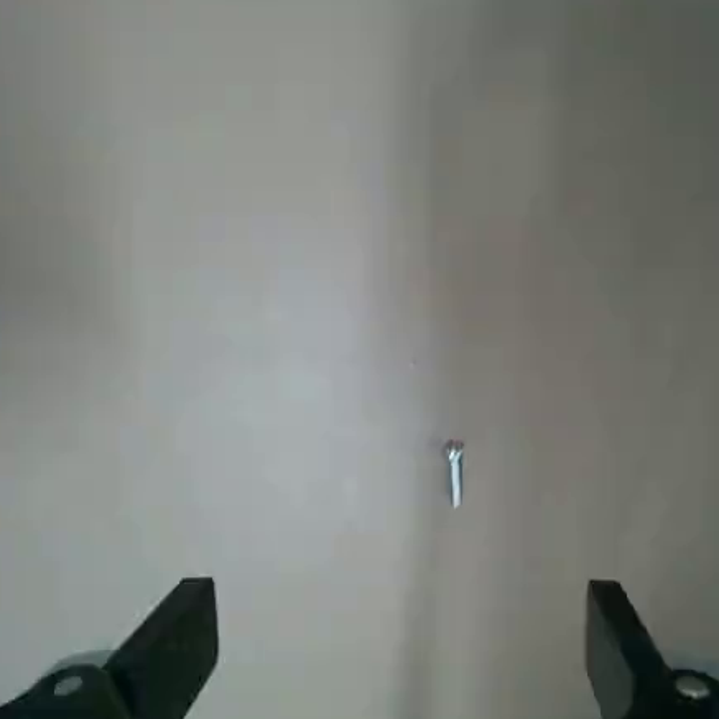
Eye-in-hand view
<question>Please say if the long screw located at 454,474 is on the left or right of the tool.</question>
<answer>Right</answer>
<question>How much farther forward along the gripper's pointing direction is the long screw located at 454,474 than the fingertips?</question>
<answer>17.3 centimetres</answer>
